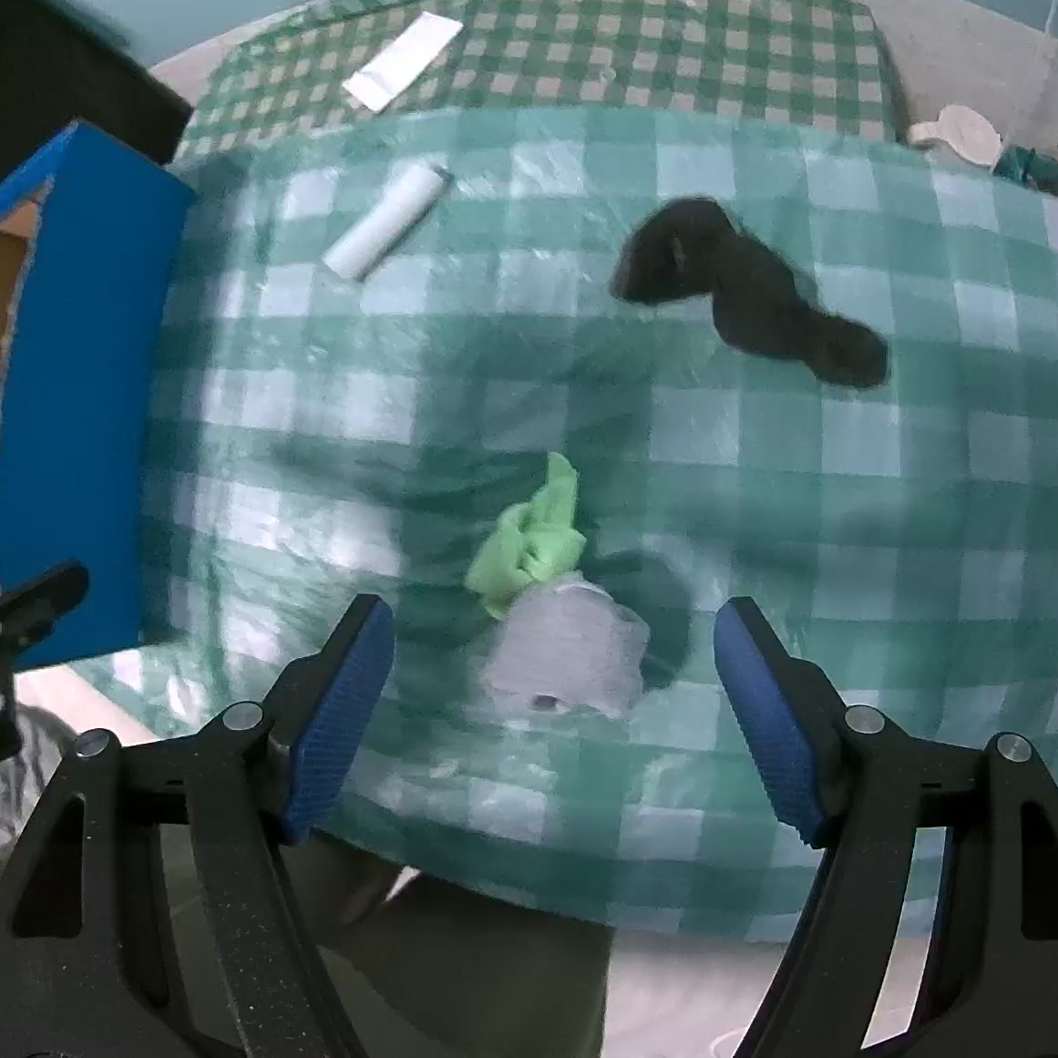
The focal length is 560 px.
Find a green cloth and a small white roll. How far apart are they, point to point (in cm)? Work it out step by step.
Green cloth: at (532, 546), depth: about 20.8 cm
Small white roll: at (421, 183), depth: about 24.3 cm
Offset across the image: about 17.5 cm
Depth offset = 24.3 - 20.8 = 3.5 cm
Distance = sqrt(offset across the image^2 + depth offset^2) = sqrt(17.5^2 + 3.5^2) = 17.8 cm
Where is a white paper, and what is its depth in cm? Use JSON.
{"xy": [416, 47], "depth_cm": 66.2}
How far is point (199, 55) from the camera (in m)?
0.769
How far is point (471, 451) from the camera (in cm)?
23.8
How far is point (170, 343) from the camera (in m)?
0.286
